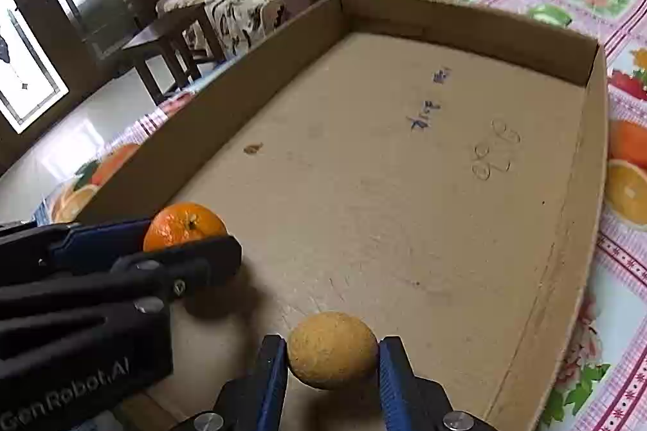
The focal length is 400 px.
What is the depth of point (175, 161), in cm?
21.0
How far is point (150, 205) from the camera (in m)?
0.205
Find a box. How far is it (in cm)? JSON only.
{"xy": [447, 189], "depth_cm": 18.0}
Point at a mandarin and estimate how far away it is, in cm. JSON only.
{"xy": [184, 228], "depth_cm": 14.8}
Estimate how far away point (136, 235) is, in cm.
15.3
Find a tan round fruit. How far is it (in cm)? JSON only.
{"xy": [332, 350], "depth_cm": 11.1}
